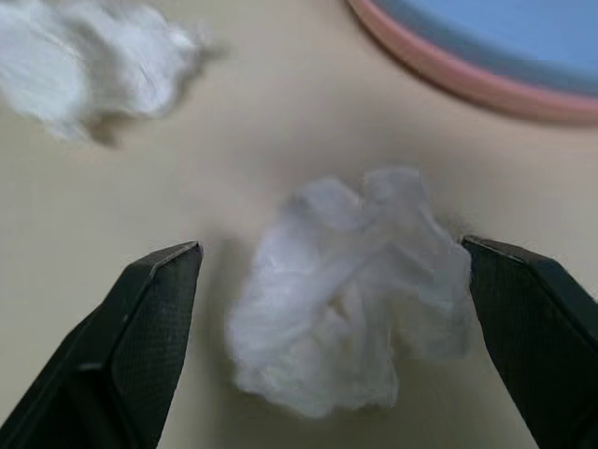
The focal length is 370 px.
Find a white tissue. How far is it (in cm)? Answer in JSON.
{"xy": [356, 271], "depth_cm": 8.2}
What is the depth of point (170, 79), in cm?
13.8
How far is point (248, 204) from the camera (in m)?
0.126
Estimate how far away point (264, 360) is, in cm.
8.3
